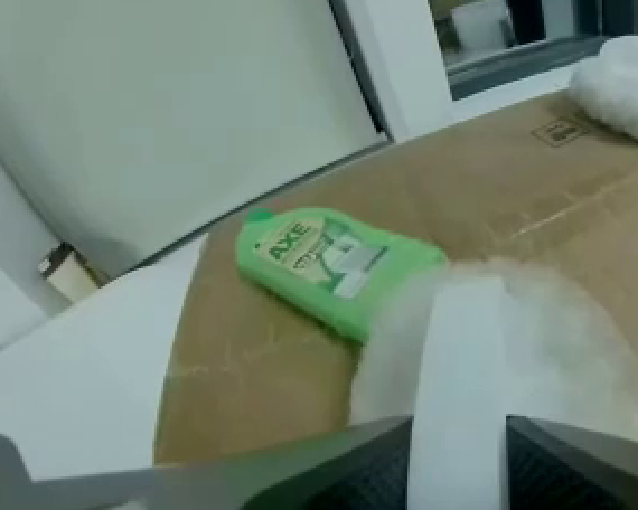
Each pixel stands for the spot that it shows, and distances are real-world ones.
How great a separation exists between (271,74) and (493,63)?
0.609 metres

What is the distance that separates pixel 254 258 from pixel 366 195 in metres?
0.138

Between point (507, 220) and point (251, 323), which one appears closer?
point (507, 220)

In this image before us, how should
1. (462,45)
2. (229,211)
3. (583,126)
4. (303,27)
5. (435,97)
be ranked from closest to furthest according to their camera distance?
(583,126) → (435,97) → (303,27) → (229,211) → (462,45)

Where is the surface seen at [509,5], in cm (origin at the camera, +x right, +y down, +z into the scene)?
(55.9, -88.8, 88.6)

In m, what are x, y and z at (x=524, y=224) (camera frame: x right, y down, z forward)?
(0.156, -0.025, 0.228)

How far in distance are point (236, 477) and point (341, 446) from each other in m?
0.027

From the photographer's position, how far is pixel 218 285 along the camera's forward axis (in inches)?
14.53

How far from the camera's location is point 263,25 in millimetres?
616

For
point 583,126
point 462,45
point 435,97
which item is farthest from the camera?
point 462,45

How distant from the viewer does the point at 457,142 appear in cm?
37.1

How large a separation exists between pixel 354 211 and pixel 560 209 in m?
0.209

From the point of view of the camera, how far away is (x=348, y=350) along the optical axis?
0.233 metres

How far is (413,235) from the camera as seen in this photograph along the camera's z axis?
0.948ft

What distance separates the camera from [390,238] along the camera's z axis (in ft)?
0.807

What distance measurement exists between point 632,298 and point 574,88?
0.285m

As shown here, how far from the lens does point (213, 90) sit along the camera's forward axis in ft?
2.226

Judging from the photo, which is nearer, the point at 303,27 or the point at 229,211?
the point at 303,27

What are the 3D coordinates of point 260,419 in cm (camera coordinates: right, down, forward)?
(-4.4, 10.7, 22.8)

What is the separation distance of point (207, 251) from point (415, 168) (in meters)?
0.264

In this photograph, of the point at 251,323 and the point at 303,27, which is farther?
the point at 303,27

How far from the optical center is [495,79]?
75.6 cm

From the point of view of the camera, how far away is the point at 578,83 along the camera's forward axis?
0.912ft
